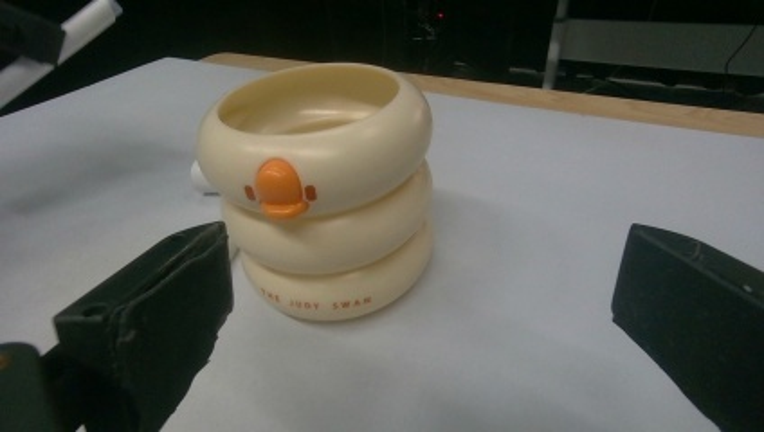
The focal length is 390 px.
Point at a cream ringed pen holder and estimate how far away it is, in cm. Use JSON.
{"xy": [314, 137], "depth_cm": 13.6}
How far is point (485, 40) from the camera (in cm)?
169.6
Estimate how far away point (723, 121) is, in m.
0.355
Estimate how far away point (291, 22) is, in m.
1.495
